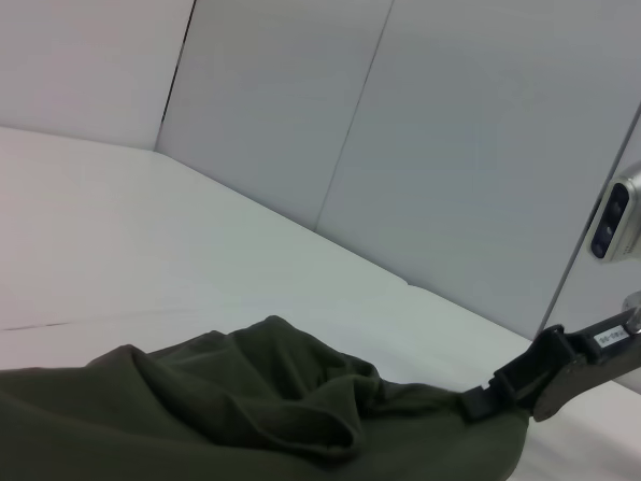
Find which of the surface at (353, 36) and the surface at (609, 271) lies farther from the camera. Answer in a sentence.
The surface at (353, 36) sits farther back.
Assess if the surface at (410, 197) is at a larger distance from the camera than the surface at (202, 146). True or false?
False
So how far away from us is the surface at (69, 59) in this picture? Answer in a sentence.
The surface at (69, 59) sits about 101.1 centimeters away.
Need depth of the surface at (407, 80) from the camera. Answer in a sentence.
I'd say 95.3 centimeters.
